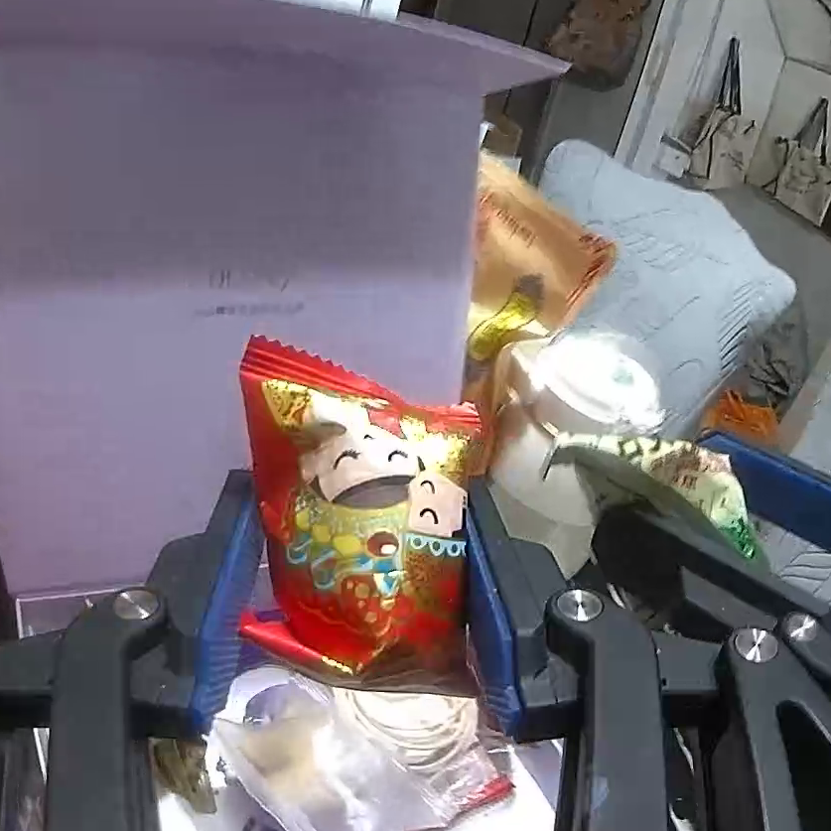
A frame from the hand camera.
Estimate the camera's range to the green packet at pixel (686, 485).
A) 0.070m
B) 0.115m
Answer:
B
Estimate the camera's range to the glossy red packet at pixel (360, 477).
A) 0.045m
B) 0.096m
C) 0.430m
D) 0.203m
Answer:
B
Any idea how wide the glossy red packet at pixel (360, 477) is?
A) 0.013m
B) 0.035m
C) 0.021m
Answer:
B
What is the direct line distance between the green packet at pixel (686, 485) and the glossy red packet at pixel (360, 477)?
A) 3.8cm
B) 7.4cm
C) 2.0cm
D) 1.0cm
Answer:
B
